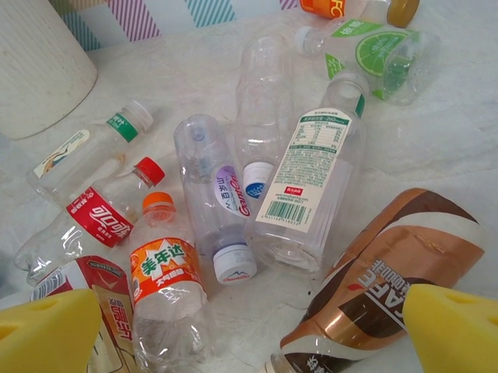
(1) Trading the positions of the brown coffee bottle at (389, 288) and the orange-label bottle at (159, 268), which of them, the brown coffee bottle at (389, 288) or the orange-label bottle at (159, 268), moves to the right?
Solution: the orange-label bottle
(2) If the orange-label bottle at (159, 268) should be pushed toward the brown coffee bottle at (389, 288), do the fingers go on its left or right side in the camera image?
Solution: left
